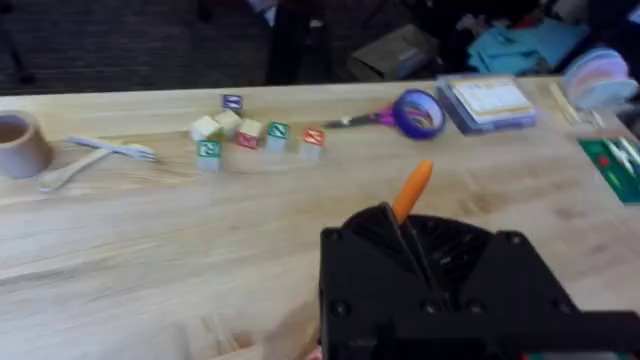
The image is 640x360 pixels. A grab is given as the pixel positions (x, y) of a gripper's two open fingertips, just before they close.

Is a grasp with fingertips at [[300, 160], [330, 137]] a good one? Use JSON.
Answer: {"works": true}

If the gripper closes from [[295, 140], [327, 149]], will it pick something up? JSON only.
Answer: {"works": true}

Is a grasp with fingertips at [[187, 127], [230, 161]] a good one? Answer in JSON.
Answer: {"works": true}

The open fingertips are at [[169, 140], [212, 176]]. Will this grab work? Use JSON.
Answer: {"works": false, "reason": "slips"}

